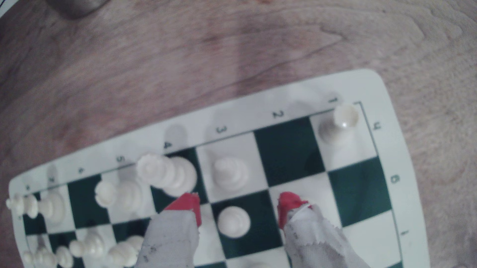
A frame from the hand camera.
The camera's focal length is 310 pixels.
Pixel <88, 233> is 0.000 m above the table.
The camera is 0.190 m above the table.
